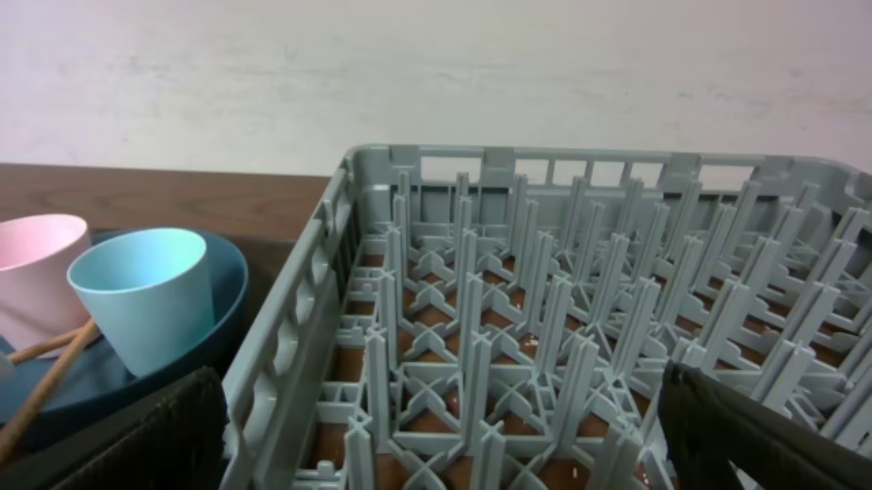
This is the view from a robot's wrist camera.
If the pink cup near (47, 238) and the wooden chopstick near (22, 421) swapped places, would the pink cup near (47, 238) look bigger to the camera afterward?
yes
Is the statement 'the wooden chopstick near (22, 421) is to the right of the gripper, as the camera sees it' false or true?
false
